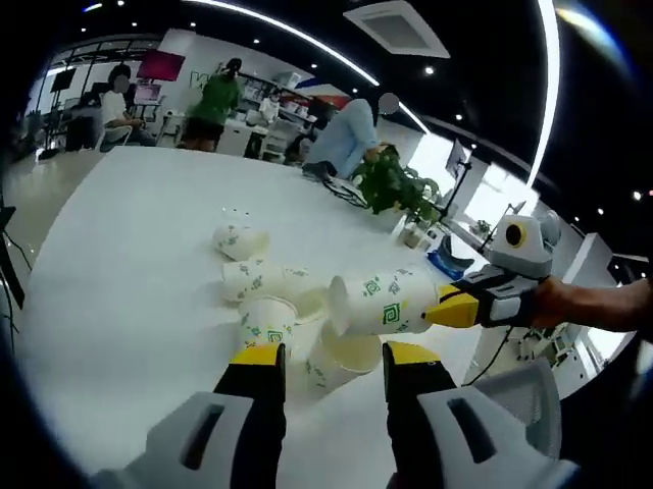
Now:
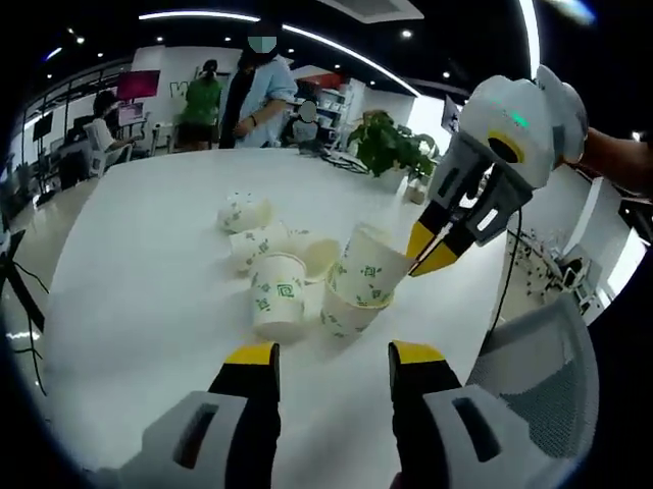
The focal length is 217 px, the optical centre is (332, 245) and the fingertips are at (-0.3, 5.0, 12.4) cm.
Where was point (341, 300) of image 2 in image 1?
[327, 352]
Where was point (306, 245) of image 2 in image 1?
[300, 289]
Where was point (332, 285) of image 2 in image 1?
[320, 335]
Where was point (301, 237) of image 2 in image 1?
[296, 279]
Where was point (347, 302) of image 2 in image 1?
[333, 356]
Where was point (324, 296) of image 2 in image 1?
[312, 346]
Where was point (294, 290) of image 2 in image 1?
[284, 338]
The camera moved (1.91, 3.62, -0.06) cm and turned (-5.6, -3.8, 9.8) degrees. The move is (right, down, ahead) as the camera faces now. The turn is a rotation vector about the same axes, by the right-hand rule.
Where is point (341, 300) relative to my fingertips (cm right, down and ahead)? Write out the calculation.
In image 1: (327, 352)
Lens distortion: too large to triangulate
Depth by eye ≈ 19.8 cm
Right of the camera = (x - centre x) · depth / focal length = (341 - 332) · 19.8 / 217 = 0.8 cm
Down from the camera = (y - centre y) · depth / focal length = (300 - 245) · 19.8 / 217 = 5.0 cm
From the fingertips = (right, down, depth) - fingertips = (0.8, 5.0, 19.8) - (-0.3, 5.0, 12.4) = (1.1, 0.0, 7.4) cm
Would closing now pinch that exact spot? no
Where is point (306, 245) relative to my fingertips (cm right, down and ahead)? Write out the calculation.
In image 1: (300, 289)
Lens distortion: small
Without the rotation = (300, 289) rotated by (5.6, 3.8, -9.8) degrees = (321, 271)
Shift in y = 271 - 245 = 26 px
Pixels from centre = 271 - 245 = 26 px
Depth = (focal length · move down - pixels from centre · move ahead) / shift = (217 · 3.62 - 26 · (-0.06)) / 26 = (785.54 - (-1.56)) / 26 = 787.1 / 26 = 30.3 cm
Right of the camera = (x - centre x) · depth / focal length = (306 - 332) · 30.3 / 217 = -3.6 cm
Down from the camera = (y - centre y) · depth / focal length = (245 - 245) · 30.3 / 217 = 0.0 cm
From the fingertips = (right, down, depth) - fingertips = (-3.6, 0.0, 30.3) - (-0.3, 5.0, 12.4) = (-3.3, -5.0, 17.9) cm
Would closing now pinch that exact spot? no
